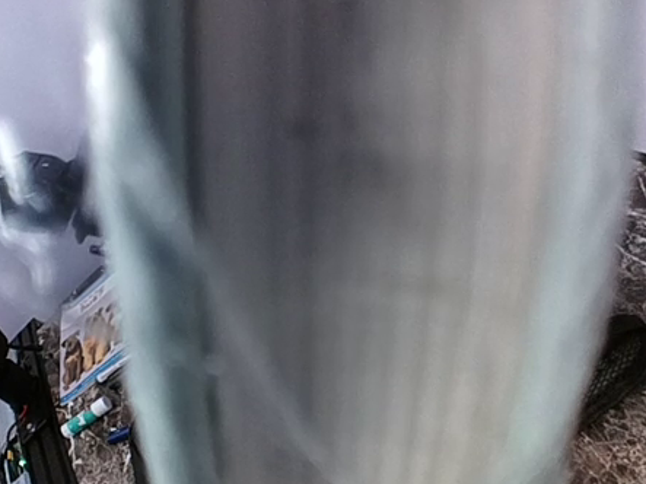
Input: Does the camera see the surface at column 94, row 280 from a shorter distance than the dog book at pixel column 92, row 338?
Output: No
